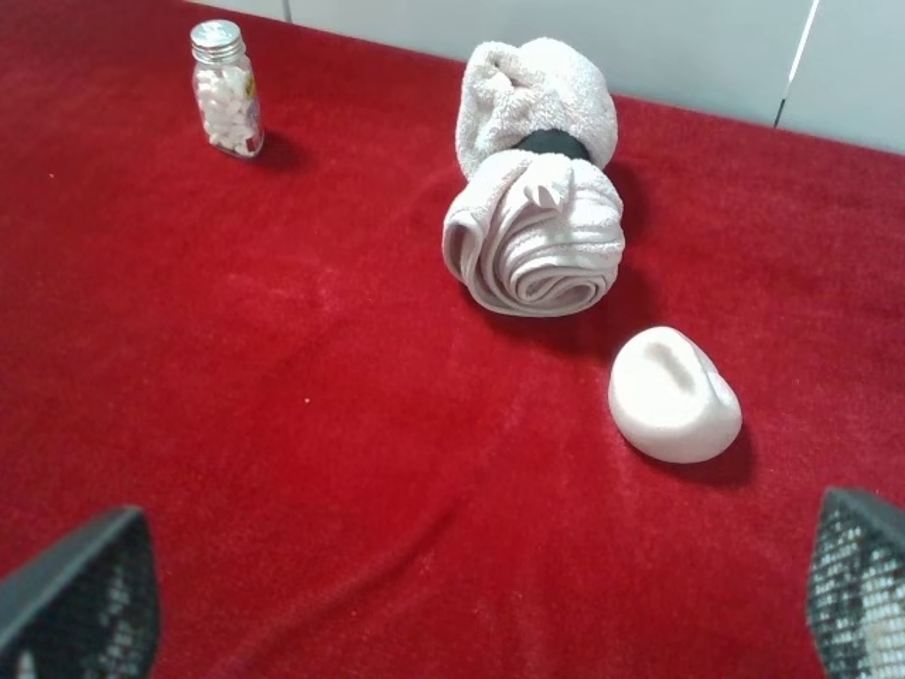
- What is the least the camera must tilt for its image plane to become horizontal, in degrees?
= 40
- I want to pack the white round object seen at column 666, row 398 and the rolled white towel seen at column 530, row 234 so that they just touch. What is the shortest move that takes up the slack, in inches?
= 1.5
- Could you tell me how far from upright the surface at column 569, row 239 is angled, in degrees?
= 49
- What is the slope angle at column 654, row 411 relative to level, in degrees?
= 34
